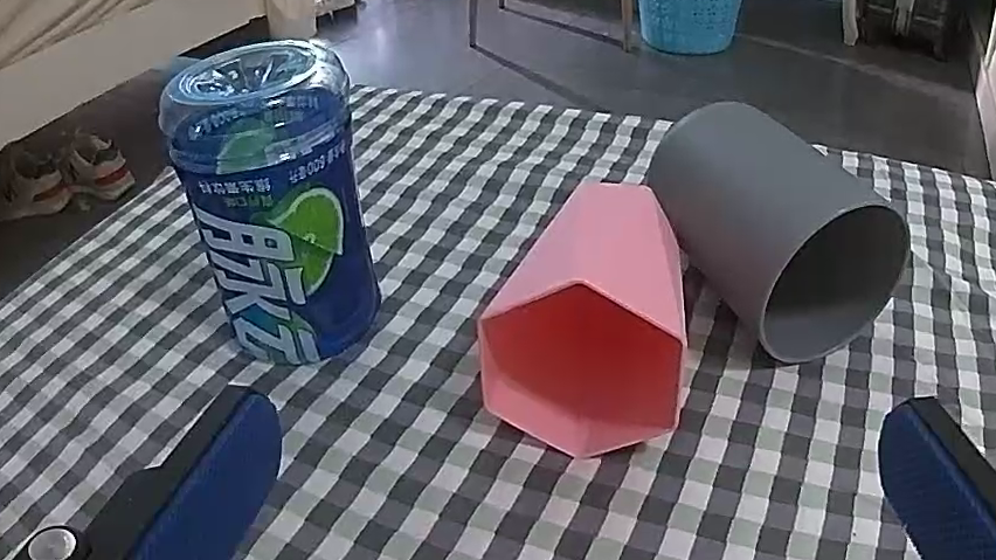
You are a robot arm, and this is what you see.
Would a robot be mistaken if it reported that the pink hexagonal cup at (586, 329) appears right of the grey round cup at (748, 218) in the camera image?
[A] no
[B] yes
B
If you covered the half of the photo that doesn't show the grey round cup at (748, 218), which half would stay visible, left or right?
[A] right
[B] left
A
